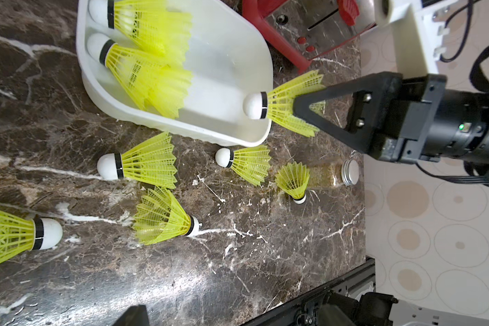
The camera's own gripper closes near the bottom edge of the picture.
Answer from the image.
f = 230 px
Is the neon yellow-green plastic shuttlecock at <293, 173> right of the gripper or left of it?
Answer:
right
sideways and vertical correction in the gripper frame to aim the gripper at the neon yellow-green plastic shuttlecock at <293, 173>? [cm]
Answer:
right 11.9 cm and down 9.3 cm
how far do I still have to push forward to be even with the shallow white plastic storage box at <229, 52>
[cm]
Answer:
35.9 cm
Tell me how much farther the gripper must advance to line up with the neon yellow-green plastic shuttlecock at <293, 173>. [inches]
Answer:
13.5 in
